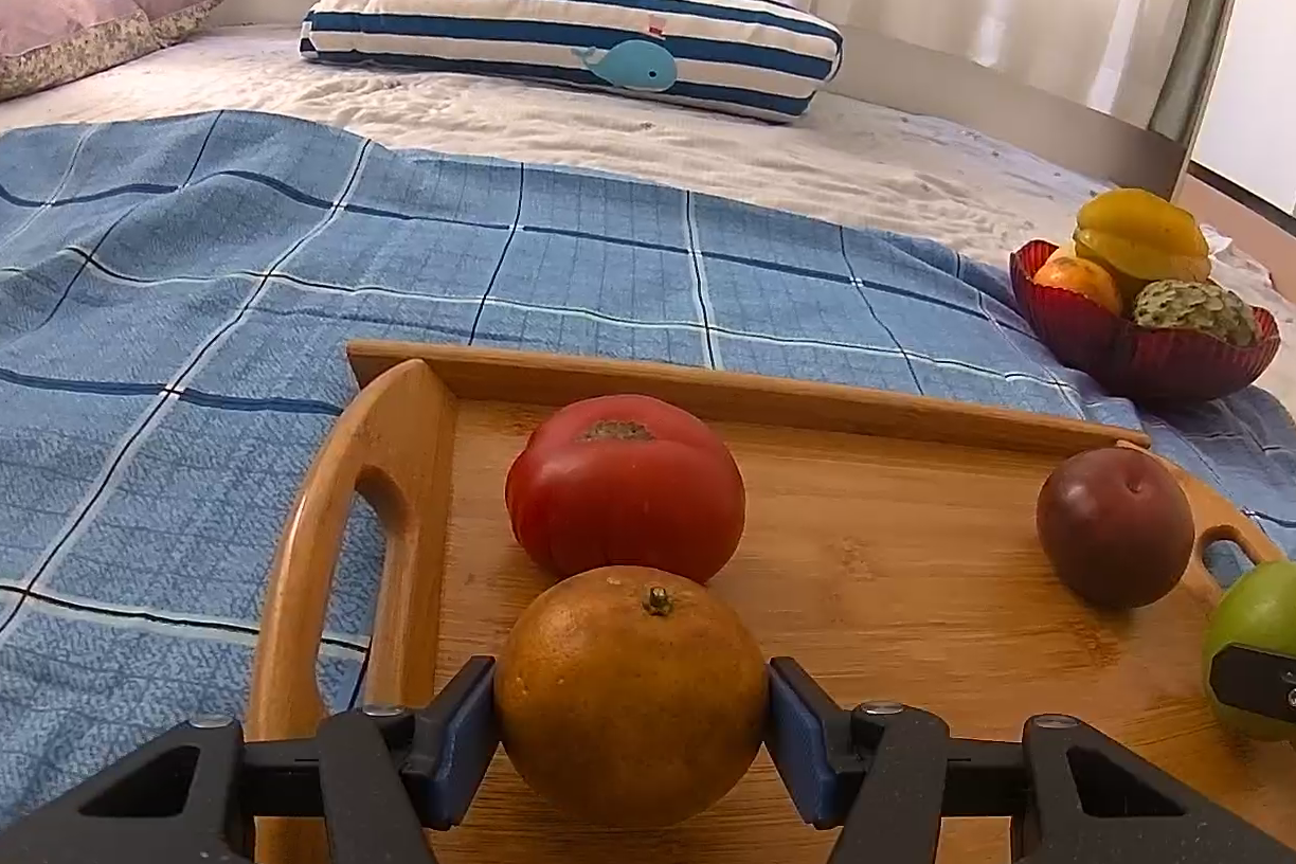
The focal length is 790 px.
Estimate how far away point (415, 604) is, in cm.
19.6
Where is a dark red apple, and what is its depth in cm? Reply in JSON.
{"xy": [1115, 526], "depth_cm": 23.9}
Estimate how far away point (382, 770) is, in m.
0.085
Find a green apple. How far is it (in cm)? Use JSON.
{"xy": [1277, 630], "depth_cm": 18.8}
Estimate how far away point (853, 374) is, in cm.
37.7
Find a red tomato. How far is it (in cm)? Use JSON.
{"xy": [626, 492], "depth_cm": 20.1}
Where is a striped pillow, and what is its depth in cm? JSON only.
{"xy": [578, 42], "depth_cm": 88.4}
